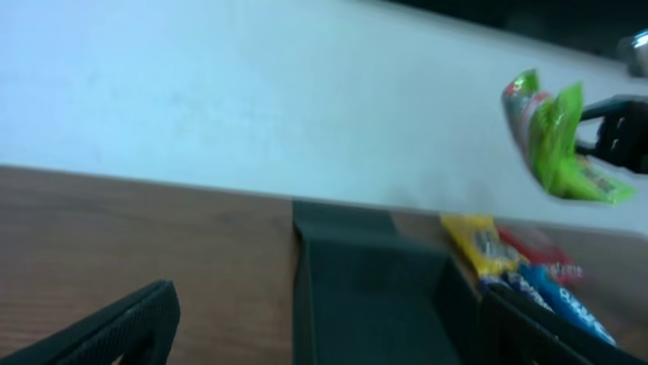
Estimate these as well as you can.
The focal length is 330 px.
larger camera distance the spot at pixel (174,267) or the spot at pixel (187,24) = spot at pixel (187,24)
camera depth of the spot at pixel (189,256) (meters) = 0.440
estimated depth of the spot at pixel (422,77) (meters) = 0.635
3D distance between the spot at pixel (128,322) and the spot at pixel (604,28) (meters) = 0.907
